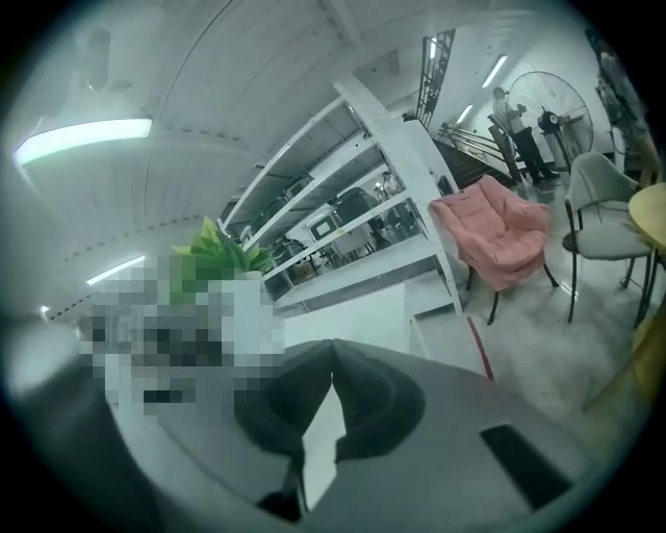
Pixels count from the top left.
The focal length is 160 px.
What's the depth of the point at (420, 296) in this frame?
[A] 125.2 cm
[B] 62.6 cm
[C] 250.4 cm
A
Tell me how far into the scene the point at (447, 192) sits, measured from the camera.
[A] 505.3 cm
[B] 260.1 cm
B
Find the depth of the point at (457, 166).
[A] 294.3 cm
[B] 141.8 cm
A
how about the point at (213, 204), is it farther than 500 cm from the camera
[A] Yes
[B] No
B
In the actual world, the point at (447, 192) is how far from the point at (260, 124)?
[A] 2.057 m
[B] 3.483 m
B
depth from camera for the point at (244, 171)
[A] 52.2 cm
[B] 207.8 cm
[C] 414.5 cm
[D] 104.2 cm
B
